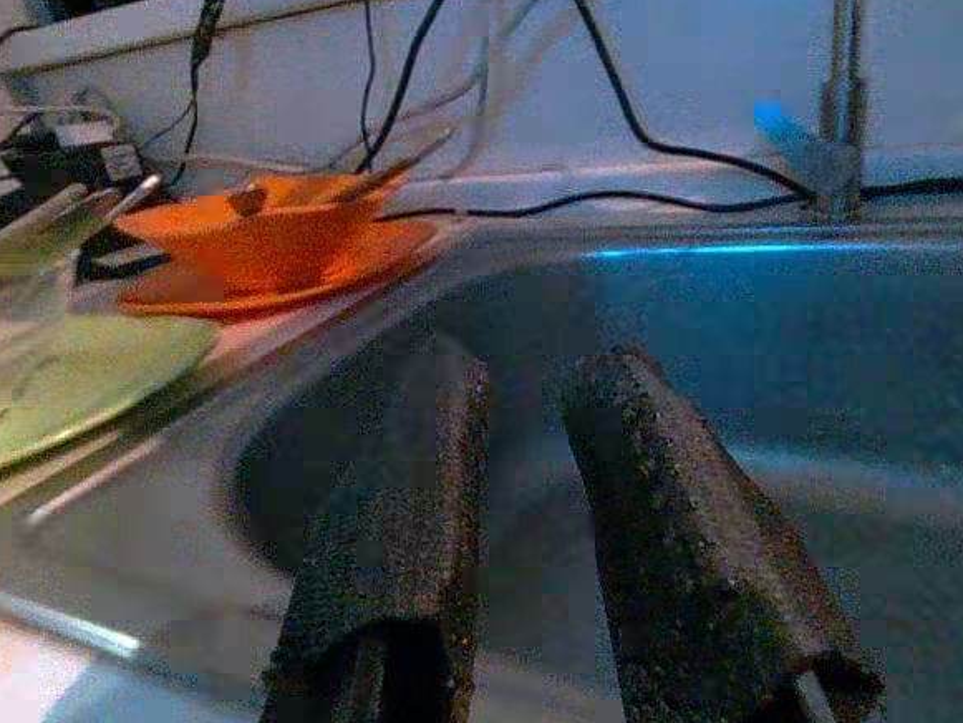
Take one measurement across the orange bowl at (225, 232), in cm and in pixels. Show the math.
Physical span ≈ 15.4 cm
Opposite edges: (126, 232), (355, 232)
Span in pixels = 355 - 126 = 229 px
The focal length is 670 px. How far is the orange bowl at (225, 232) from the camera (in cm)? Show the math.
Depth = focal length × physical span / span in pixels = 670 × 15.4 / 229 = 45.1 cm
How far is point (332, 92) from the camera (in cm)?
60.3
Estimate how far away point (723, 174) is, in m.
0.486
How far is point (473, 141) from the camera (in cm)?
56.8
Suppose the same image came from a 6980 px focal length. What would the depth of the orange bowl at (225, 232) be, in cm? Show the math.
Depth = focal length × physical span / span in pixels = 6980 × 15.4 / 229 = 469.4 cm
